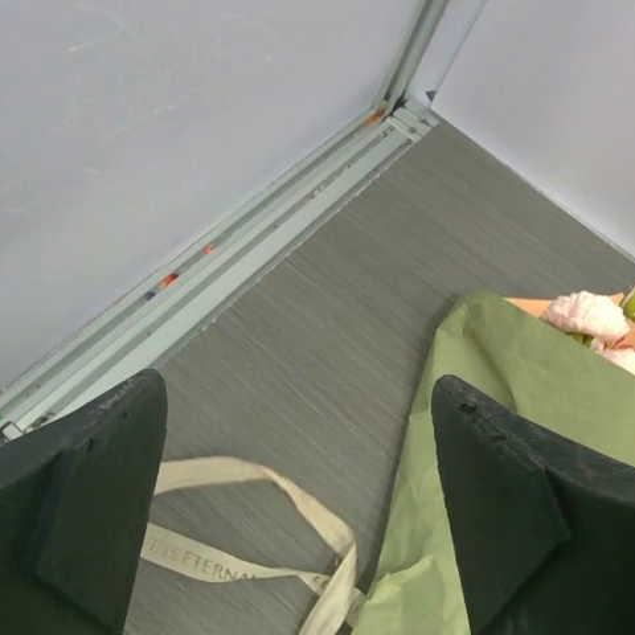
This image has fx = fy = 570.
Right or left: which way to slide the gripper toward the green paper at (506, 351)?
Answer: Right.
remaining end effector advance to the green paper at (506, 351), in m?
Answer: 0.19 m.
